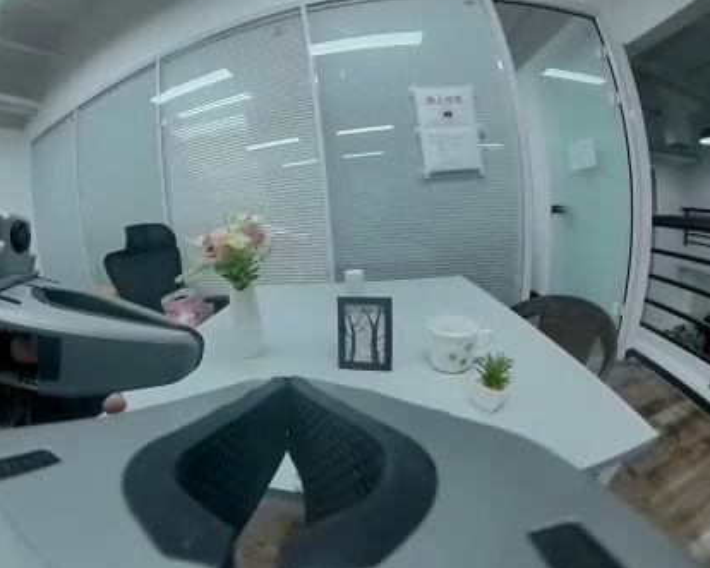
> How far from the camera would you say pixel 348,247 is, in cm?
139.5 cm
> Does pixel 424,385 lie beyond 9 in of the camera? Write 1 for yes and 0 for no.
1
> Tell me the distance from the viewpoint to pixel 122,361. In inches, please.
3.2 in
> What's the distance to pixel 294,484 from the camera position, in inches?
11.2 in
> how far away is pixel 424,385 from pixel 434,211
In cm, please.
105.0 cm
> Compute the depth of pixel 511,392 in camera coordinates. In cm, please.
44.6 cm
